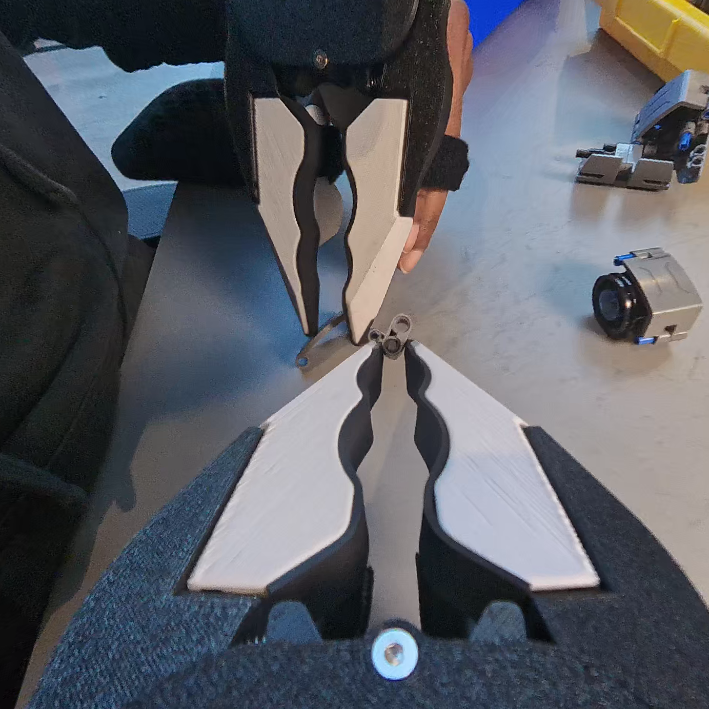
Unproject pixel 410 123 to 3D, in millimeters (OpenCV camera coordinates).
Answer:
(23, -87, 163)

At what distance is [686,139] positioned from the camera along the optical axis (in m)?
0.24

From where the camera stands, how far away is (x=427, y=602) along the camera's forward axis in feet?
0.50

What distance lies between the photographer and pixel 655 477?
0.16m

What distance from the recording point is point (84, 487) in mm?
213

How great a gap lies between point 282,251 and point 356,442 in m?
0.13

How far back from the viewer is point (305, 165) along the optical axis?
0.19 metres

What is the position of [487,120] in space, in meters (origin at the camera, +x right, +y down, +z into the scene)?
(0.110, -0.186, 0.338)

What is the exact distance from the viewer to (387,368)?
22.3cm

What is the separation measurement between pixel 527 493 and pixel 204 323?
0.23 meters

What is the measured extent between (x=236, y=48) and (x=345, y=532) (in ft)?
0.65

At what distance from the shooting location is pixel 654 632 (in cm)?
5.0

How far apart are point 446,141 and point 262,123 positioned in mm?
79

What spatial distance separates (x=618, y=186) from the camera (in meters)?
0.27

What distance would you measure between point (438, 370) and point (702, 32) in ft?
1.06

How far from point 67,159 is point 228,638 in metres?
0.30

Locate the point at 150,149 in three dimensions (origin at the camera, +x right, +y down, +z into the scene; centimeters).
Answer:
(-15.9, -16.1, 36.8)

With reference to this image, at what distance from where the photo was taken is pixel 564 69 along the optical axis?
360 millimetres
